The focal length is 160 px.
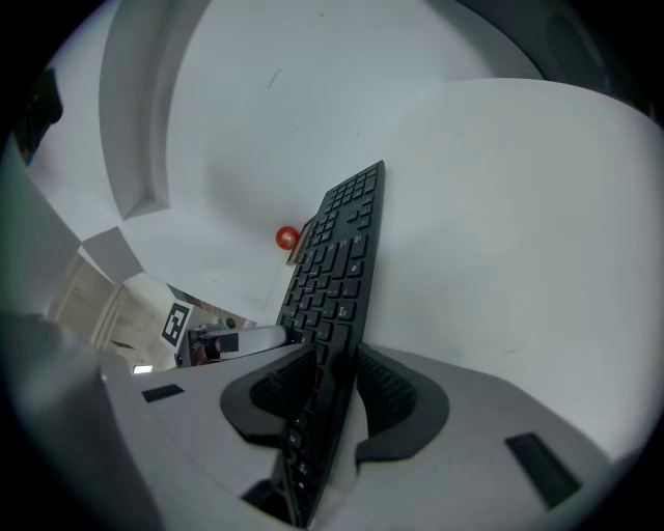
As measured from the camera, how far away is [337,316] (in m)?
0.127

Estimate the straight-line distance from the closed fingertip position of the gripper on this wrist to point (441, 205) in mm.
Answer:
142

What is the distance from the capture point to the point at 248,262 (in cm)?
63.3

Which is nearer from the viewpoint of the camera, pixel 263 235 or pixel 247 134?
pixel 247 134

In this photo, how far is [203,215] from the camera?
51.5 centimetres

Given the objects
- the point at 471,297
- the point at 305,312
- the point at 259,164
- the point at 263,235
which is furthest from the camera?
the point at 263,235

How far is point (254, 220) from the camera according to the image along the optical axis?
53.3 centimetres

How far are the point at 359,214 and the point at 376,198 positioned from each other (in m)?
0.025

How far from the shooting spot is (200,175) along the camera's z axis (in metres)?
0.387

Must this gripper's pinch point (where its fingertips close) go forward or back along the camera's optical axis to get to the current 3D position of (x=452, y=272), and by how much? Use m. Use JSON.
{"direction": "back", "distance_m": 0.020}

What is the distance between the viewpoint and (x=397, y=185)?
16.8cm

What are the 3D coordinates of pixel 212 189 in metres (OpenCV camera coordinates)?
(-0.420, -0.265, 0.429)

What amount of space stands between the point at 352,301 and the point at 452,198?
0.121 metres

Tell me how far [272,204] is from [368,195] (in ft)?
1.359

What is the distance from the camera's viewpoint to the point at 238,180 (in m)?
0.412

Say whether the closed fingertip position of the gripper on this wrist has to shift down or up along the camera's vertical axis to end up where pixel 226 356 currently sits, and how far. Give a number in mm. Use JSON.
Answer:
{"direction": "down", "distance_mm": 36}

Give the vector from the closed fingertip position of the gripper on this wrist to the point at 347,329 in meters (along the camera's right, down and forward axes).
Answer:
(0.017, -0.003, 0.013)

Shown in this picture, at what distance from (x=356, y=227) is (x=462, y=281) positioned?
10.6cm

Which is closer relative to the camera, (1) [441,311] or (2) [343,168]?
(1) [441,311]

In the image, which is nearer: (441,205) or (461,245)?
(461,245)

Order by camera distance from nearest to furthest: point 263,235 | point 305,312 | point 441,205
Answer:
1. point 441,205
2. point 305,312
3. point 263,235

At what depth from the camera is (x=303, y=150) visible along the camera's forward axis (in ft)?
1.144

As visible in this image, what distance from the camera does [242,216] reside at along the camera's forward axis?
519mm

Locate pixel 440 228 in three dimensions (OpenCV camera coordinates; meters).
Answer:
(0.082, -0.029, 0.106)

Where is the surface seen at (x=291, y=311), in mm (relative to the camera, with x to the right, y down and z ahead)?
(-47, 50, 164)

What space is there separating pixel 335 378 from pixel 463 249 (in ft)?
0.429

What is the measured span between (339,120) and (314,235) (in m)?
0.311
